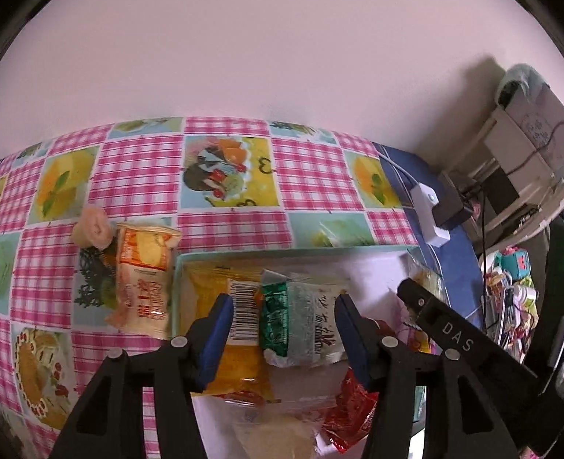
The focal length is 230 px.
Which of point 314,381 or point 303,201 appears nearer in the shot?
point 314,381

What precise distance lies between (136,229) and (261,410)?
0.596ft

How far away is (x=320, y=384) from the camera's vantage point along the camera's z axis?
0.170 meters

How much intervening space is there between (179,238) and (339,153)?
274 millimetres

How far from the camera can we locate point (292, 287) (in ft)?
0.495

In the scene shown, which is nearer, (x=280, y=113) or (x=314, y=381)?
(x=314, y=381)

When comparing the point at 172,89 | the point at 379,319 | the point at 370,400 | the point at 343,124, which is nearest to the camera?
the point at 370,400

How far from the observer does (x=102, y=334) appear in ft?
0.453

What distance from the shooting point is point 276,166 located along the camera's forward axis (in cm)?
28.8

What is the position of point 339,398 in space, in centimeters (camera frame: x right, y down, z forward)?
(4.6, 13.3, 13.7)

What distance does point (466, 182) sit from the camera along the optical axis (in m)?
0.548

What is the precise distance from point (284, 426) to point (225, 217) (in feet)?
0.675

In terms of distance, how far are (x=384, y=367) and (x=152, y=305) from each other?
161 mm

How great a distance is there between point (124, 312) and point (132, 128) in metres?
0.256

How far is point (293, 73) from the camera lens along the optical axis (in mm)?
270

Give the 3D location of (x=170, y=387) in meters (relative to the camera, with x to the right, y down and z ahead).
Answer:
(-0.034, 0.047, 0.050)

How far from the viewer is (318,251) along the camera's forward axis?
21.4 cm

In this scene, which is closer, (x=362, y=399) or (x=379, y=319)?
(x=362, y=399)

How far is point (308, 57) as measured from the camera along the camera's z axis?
9.87 inches

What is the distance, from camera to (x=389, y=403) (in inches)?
1.72

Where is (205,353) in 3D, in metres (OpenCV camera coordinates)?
(-0.028, 0.046, 0.071)

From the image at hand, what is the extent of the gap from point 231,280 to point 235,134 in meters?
0.217

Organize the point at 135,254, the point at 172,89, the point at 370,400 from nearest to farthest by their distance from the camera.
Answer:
the point at 370,400, the point at 135,254, the point at 172,89
